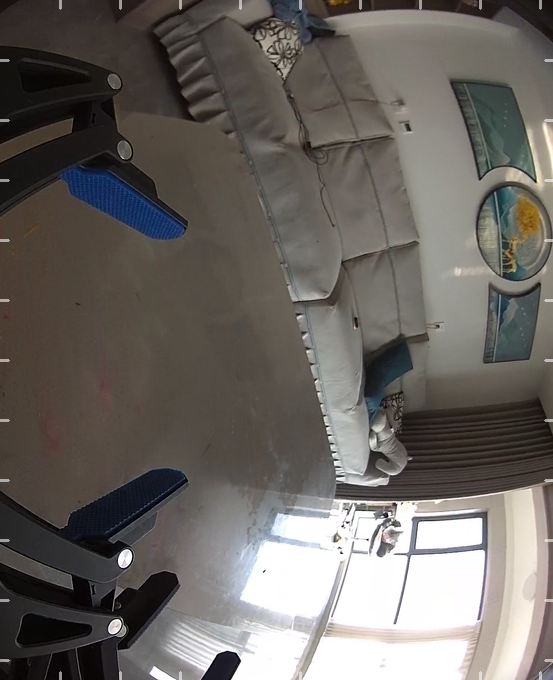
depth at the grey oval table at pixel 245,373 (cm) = 48.9
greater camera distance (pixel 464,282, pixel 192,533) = pixel 464,282
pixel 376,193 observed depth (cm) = 146.1
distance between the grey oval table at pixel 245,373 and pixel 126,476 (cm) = 27.9
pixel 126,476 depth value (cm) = 24.5
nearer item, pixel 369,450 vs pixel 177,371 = pixel 177,371
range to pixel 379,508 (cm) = 321.3
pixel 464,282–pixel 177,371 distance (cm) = 221.1
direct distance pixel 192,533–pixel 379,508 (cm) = 386.6
